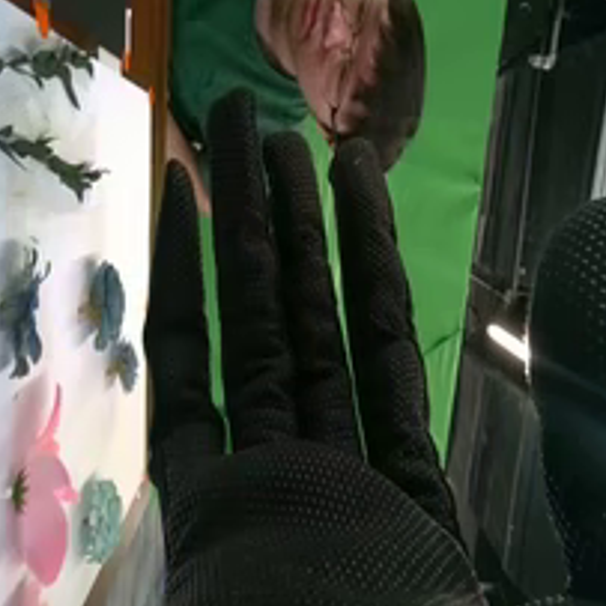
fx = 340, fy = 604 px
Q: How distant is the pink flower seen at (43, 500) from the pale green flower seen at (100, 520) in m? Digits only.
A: 0.099
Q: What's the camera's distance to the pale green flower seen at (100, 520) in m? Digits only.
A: 0.312
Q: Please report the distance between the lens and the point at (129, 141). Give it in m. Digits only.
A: 0.359
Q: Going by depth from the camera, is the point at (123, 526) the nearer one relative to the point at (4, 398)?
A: no
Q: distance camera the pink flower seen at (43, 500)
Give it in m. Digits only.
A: 0.223
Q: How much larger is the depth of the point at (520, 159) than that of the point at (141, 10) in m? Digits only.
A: 2.259
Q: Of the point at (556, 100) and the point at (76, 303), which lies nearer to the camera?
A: point at (76, 303)
